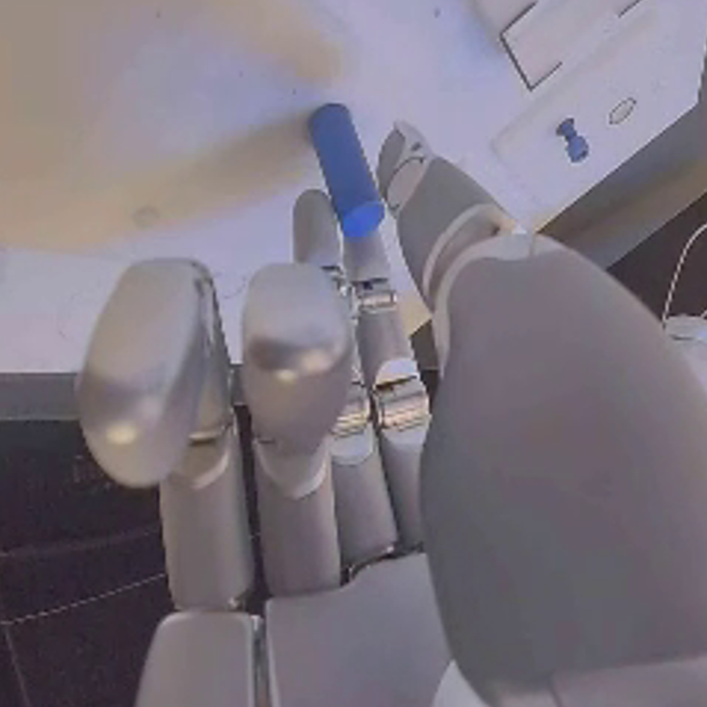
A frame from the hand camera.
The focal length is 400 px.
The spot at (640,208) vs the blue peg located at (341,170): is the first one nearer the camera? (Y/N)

N.

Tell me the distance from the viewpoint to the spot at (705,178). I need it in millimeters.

415mm.

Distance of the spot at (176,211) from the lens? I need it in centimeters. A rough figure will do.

17cm.

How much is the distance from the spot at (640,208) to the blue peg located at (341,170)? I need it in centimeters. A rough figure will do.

46cm.

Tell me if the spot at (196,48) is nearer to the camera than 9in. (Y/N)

Y.

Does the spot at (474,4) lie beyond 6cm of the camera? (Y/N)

Y.

